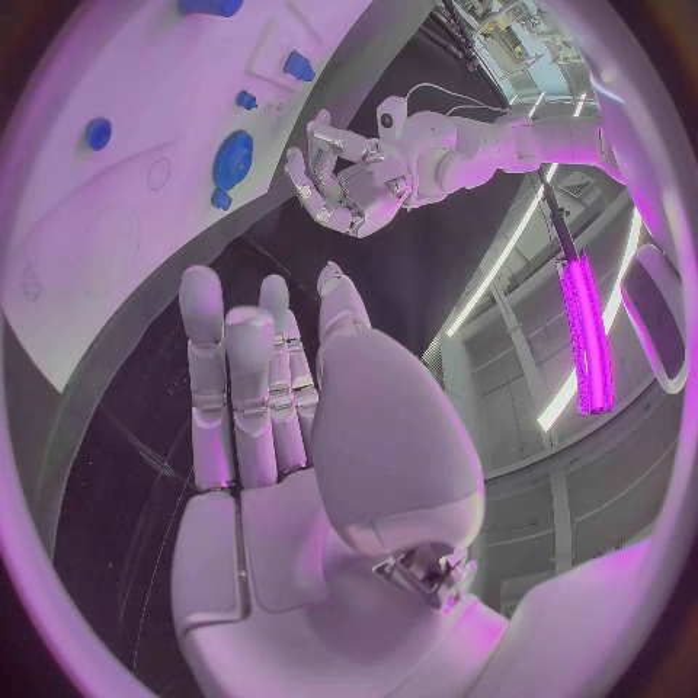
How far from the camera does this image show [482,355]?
2520mm

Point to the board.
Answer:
(103, 246)

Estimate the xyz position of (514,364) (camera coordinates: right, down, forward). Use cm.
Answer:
(225.3, 16.9, 199.1)

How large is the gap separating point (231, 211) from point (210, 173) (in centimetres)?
10.2

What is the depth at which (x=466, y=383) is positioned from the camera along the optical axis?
2146 mm

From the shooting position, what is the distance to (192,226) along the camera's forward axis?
17.7 cm

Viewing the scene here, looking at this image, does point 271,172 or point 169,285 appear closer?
point 169,285

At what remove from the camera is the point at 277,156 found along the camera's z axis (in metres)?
0.27

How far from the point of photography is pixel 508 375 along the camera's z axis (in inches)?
79.44

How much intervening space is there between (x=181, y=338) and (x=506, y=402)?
9.923 ft

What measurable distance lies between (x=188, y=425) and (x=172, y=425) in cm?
5.8

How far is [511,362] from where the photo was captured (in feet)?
6.69

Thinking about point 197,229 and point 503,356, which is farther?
point 503,356

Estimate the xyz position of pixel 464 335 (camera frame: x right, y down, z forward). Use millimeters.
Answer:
(1947, -166, 2772)

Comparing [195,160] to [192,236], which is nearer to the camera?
[195,160]

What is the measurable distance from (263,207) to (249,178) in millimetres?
134

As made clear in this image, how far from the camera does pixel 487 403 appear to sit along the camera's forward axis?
215.3cm

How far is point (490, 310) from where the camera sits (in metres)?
2.37
